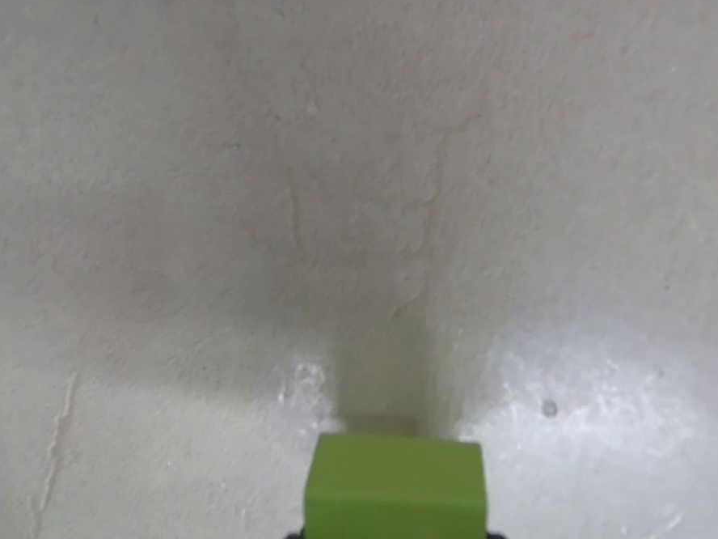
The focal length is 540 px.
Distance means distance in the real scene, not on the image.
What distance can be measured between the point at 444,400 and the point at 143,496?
0.07 metres

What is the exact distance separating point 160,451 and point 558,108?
111 mm

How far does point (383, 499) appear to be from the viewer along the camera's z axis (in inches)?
3.64

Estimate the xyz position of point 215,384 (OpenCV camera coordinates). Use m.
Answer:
(-0.031, 0.023, 0.125)

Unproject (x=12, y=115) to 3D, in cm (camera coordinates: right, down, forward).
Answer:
(-6.8, -2.9, 11.0)

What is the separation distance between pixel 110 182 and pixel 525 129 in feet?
0.27

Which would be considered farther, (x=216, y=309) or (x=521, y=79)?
(x=216, y=309)

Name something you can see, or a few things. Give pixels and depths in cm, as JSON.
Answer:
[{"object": "lime-green cube", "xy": [397, 536], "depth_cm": 9.3}]

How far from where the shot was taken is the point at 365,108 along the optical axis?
0.334 feet

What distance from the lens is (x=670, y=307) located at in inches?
4.25

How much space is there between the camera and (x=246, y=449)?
0.425ft

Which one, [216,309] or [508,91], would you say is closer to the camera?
[508,91]

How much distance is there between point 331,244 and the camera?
0.11 meters

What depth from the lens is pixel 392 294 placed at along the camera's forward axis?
11.4 cm

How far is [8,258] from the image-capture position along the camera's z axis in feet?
0.40

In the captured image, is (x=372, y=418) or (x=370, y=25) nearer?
(x=370, y=25)

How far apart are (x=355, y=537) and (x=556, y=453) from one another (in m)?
0.05

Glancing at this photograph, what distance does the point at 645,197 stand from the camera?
0.332ft
